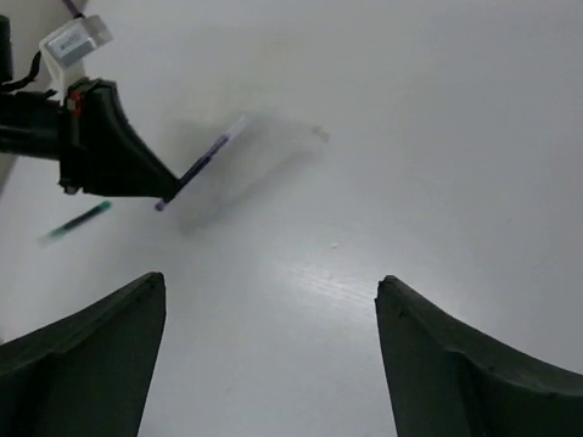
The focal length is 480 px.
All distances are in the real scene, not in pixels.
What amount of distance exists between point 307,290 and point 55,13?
705 millimetres

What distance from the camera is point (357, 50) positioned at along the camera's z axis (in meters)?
0.507

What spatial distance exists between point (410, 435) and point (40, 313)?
0.650 metres

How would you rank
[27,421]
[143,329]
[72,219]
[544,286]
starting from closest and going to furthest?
[27,421], [143,329], [544,286], [72,219]

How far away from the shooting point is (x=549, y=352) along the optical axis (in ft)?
1.135

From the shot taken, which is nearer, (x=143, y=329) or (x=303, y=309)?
(x=143, y=329)

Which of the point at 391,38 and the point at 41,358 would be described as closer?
the point at 41,358

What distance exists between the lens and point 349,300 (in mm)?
432

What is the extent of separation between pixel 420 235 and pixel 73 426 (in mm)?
364

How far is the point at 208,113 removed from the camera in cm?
58.9

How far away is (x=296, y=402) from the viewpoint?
429mm

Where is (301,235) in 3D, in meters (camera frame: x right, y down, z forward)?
(0.010, 0.017, 0.476)

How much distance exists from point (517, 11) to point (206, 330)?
0.429 m

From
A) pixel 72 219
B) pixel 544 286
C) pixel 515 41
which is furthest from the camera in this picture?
pixel 72 219

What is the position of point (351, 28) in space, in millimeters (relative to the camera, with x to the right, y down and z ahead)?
(65, -206, 519)

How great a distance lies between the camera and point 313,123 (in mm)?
508

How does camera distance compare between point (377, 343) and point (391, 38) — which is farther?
point (391, 38)

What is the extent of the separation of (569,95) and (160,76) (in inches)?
19.55

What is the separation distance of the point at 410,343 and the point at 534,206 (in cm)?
31.9

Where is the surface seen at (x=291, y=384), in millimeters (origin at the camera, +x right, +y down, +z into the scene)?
(0, 152, 436)

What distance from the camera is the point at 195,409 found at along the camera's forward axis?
47.8 cm

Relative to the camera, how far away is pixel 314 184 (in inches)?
19.10

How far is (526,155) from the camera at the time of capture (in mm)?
394
